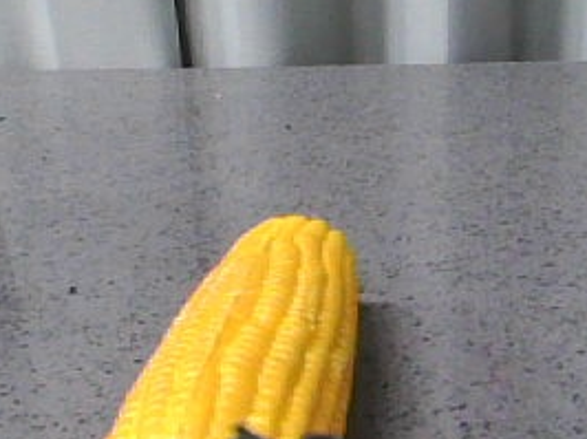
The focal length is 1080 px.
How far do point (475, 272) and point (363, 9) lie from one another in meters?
0.358

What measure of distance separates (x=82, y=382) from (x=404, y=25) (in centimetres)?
42.5

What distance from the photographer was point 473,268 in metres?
0.400

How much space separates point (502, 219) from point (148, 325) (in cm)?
15.6

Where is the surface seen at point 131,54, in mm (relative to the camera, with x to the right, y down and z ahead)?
(-107, -109, 711)

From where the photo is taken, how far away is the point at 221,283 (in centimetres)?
29.0

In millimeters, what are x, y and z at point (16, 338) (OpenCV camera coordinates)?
(-94, 41, 368)

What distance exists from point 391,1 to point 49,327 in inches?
15.76

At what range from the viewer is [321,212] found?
0.457 m

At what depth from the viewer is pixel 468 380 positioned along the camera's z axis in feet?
1.067

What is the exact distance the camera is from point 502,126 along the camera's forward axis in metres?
0.550

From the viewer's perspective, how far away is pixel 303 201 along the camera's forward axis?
472 millimetres

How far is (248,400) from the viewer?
23.4 cm

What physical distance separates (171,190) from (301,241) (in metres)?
0.182

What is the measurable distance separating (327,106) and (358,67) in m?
0.088

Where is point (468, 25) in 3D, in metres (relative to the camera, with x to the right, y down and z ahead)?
(0.111, -0.123, 0.685)

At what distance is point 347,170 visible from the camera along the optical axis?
1.658ft

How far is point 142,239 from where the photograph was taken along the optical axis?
0.443 meters
